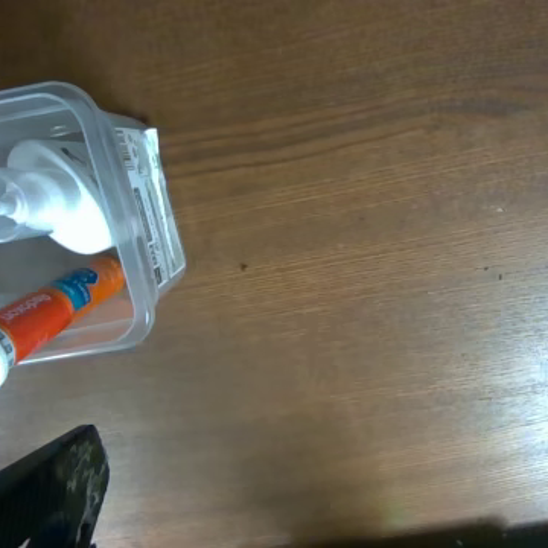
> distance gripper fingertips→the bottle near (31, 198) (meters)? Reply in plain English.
About 0.185 m.
